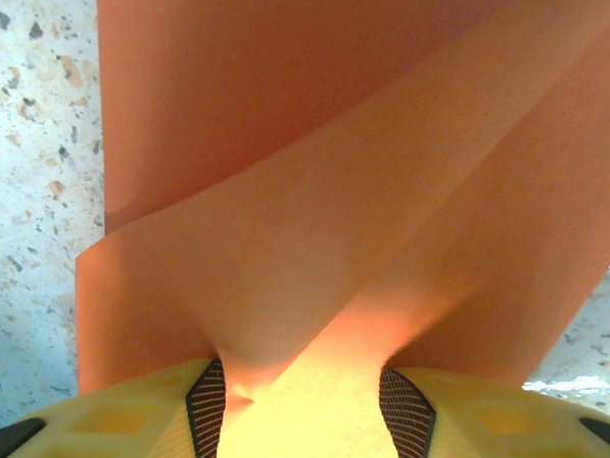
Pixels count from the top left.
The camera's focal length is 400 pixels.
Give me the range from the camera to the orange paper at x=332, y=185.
Roughly 0.070 m from the viewpoint.
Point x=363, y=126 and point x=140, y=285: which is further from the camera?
Point x=140, y=285 is the more distant one.
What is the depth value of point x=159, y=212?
It's about 0.078 m away.
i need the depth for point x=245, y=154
Roughly 0.071 m.
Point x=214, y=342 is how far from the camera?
Its depth is about 0.089 m.
